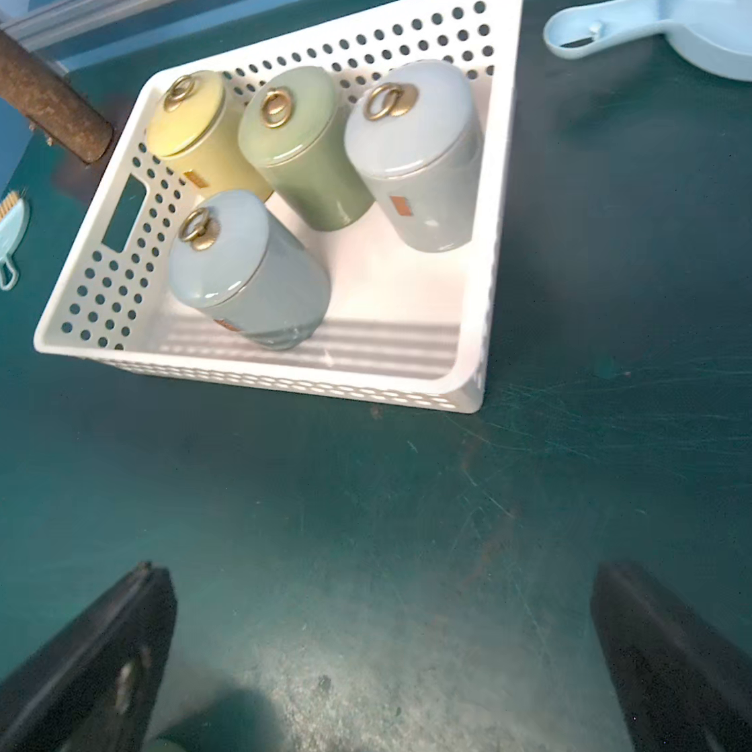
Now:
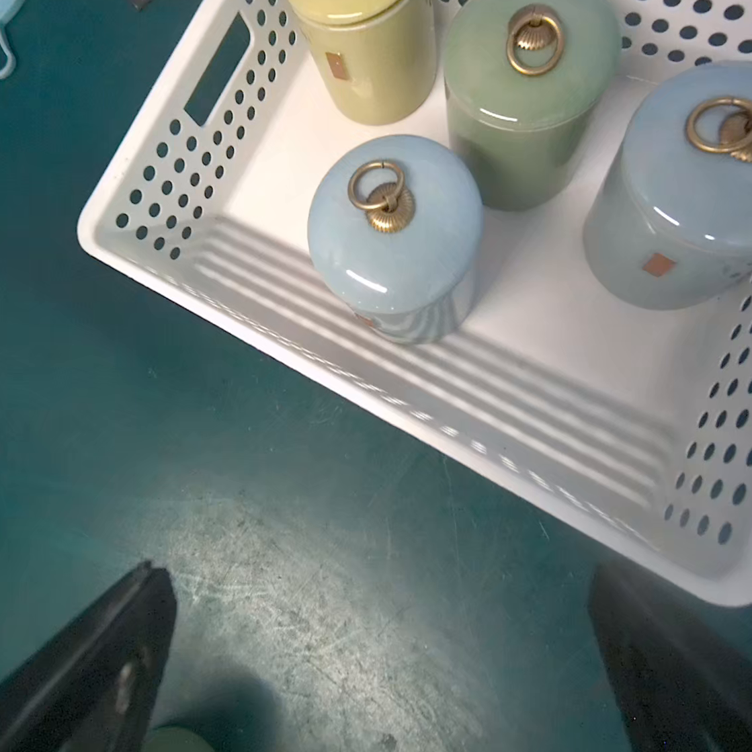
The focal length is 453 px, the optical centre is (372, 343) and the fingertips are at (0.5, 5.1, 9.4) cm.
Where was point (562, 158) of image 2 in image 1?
[354, 181]
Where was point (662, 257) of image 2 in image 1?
[396, 198]
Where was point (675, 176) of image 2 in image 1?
[369, 143]
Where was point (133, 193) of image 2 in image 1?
[72, 306]
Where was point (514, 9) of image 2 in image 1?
[262, 96]
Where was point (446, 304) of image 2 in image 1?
[287, 296]
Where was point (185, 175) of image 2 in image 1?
[113, 288]
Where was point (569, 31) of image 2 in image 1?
[295, 93]
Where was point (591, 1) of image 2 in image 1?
[312, 73]
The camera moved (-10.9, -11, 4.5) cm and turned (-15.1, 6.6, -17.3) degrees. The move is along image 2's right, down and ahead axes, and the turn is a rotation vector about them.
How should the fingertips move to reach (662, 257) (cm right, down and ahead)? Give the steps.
Same point in image 1: (396, 198)
Lens distortion: small
Corrected for the turn = (396, 198) rotated by (15.1, -6.6, 17.3) degrees = (411, 62)
Disparity in x = 411 - 662 = -251 px
Pixels from centre = 411 - 372 = 39 px
Depth = (focal length × move right - pixels from centre × move ahead) / disparity = (453 × (-10.9) - 39 × 4.5) / (-251) = (-4937.7 - 175.5) / (-251) = -5113.2 / (-251) = 20.4 cm
Right of the camera ≈ 13.1 cm
Down from the camera ≈ -3.6 cm
From the fingertips = (right, down, depth) - fingertips = (13.1, -3.6, 20.4) - (0.5, 5.1, 9.4) = (12.6, -8.7, 11.0) cm
Between the fingers? no
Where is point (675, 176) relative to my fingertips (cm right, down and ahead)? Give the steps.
Same point in image 1: (369, 143)
Lens distortion: small
Corrected for the turn = (369, 143) rotated by (15.1, -6.6, 17.3) degrees = (402, -19)
Disparity in x = 402 - 675 = -273 px
Pixels from centre = 402 - 372 = 30 px
Depth = (focal length × move right - pixels from centre × move ahead) / disparity = (453 × (-10.9) - 30 × 4.5) / (-273) = (-4937.7 - 135) / (-273) = -5072.7 / (-273) = 18.6 cm
Right of the camera ≈ 12.5 cm
Down from the camera ≈ -6.4 cm
From the fingertips = (right, down, depth) - fingertips = (12.5, -6.4, 18.6) - (0.5, 5.1, 9.4) = (12.0, -11.5, 9.2) cm
Between the fingers? no
